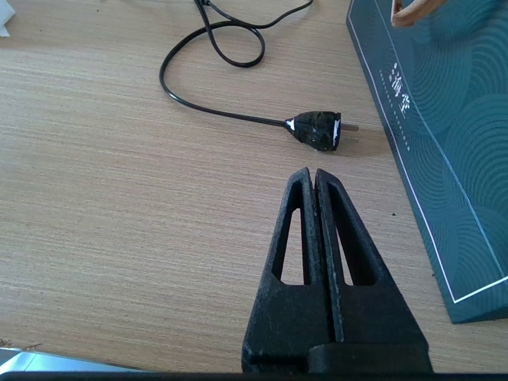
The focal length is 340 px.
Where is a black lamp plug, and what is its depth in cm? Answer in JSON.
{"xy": [314, 126], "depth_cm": 25.1}
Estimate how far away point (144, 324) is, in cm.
19.6
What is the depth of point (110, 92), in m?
0.288
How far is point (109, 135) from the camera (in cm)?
26.4
